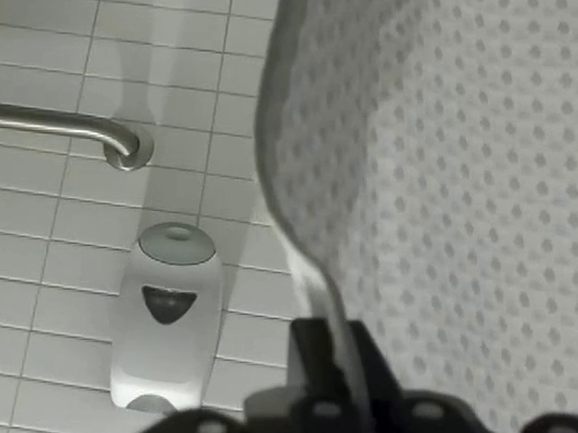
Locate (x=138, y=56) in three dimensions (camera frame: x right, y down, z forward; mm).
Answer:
(-258, -273, 1376)

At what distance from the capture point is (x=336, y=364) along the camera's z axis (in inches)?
5.70

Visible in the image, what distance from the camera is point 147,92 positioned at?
1353 millimetres

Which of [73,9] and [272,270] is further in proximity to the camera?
[73,9]

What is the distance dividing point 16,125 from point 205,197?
1.055ft

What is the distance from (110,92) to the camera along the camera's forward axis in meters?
1.34

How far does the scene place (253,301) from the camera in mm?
1231

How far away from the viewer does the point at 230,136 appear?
1.34 meters

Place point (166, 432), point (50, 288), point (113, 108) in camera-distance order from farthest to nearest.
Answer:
point (113, 108), point (50, 288), point (166, 432)

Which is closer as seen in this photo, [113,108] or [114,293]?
[114,293]

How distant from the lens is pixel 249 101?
136.8 cm

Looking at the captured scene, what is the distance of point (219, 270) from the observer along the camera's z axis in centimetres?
113.0

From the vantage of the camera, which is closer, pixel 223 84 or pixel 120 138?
pixel 120 138

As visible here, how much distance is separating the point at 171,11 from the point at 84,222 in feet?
1.37

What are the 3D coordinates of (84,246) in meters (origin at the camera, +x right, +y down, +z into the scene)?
(-0.321, 0.046, 1.236)

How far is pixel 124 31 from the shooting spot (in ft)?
4.56

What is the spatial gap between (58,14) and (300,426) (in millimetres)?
1379

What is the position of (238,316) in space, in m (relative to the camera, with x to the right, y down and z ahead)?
(-0.078, 0.153, 1.219)

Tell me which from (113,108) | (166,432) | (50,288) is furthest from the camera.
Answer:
(113,108)

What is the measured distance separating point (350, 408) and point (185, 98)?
1.26 meters

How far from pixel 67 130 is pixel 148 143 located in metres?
0.13

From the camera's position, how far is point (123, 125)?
50.79 inches

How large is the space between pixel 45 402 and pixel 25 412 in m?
0.03
